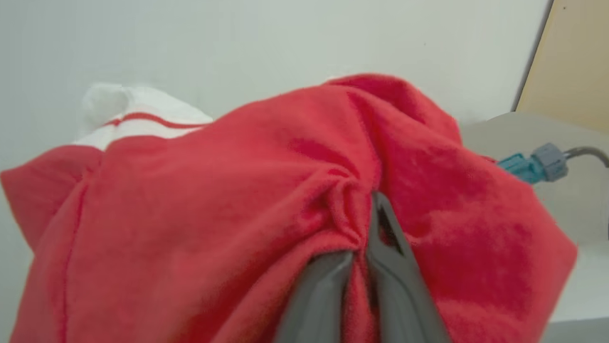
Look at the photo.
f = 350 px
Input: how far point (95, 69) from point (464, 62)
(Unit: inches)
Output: 37.6 in.
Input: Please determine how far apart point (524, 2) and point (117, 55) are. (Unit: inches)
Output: 47.8 in.
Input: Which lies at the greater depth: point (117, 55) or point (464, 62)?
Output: Point (464, 62).
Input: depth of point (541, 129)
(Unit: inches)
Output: 35.1 in.
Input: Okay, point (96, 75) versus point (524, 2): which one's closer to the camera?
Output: Point (96, 75).
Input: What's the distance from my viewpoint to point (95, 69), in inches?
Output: 17.6 in.
